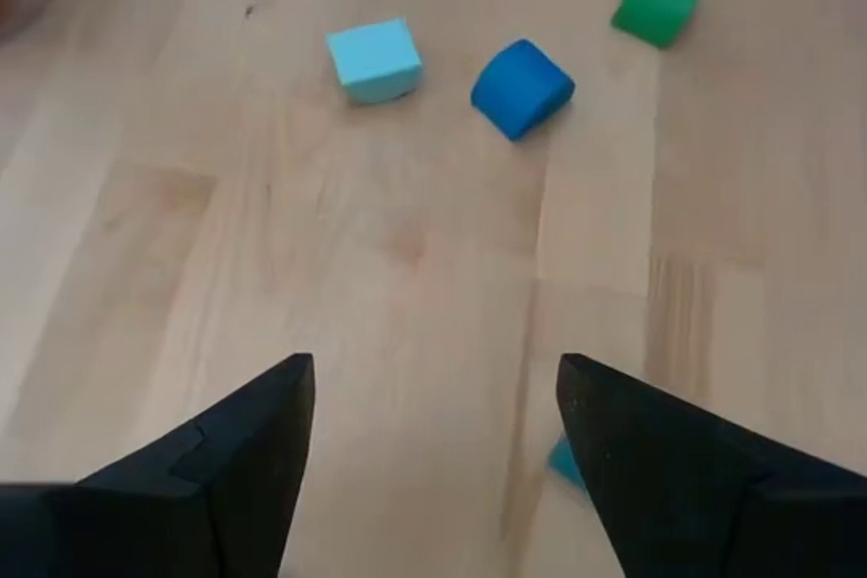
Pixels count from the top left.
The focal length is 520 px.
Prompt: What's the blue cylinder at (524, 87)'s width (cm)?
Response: I'd estimate 3 cm.

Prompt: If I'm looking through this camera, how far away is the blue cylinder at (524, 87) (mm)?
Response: It's 218 mm away.

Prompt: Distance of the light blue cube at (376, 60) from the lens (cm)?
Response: The camera is 22 cm from the light blue cube at (376, 60).

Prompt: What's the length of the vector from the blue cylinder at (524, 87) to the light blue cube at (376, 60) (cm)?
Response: I'd say 6 cm.

